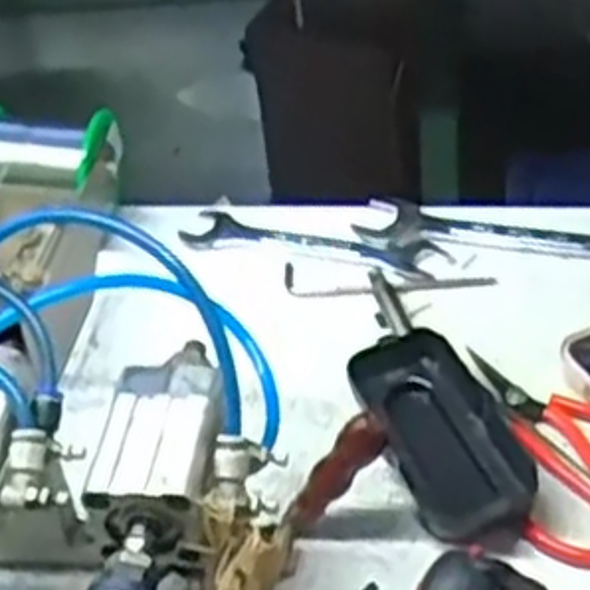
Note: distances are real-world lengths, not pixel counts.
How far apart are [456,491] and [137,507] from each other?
0.176m

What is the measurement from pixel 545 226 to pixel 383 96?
1063 millimetres

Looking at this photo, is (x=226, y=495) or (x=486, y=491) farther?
(x=486, y=491)

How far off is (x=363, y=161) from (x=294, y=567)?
4.375 ft

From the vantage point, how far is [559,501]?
20.88 inches

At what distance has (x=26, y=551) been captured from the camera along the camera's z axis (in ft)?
1.749

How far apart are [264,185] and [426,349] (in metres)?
1.339

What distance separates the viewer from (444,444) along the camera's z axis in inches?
22.06

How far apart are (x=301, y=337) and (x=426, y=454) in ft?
0.316

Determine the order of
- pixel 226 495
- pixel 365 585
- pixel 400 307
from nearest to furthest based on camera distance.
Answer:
pixel 226 495 → pixel 365 585 → pixel 400 307

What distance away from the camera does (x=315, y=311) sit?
0.636m

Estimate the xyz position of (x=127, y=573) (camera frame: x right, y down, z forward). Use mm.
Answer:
(-54, 90, 406)

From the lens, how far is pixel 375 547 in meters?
0.517

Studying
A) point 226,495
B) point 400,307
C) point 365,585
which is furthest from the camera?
point 400,307

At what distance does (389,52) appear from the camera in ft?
5.417

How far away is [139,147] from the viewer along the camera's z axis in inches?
80.93

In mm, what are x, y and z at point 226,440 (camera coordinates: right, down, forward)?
(-24, 51, 434)

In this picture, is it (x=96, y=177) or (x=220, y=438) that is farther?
(x=96, y=177)

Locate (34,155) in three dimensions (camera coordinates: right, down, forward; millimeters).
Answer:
(-140, -76, 647)

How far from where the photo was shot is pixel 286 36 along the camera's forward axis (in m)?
1.761

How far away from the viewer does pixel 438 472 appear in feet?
1.823
